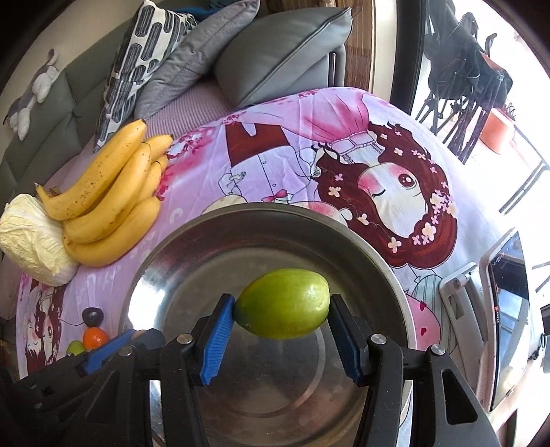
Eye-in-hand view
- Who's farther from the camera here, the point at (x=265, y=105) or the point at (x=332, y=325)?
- The point at (x=265, y=105).
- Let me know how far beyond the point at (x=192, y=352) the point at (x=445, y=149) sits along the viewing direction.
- 5.4 inches.
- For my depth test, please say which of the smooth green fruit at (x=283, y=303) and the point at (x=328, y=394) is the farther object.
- The point at (x=328, y=394).
